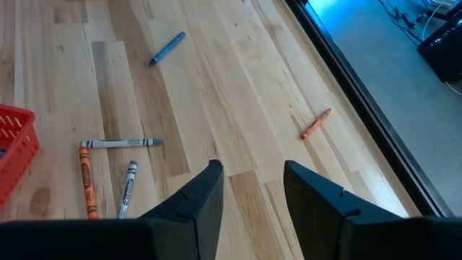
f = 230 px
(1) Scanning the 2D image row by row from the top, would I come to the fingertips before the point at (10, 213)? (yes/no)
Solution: Yes.
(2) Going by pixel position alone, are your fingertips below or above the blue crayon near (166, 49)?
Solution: Below.
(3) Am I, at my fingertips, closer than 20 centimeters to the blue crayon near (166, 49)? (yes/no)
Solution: No.
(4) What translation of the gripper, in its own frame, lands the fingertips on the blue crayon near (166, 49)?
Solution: 12.1 centimeters to the left, then 4.6 centimeters up, then 29.5 centimeters forward.
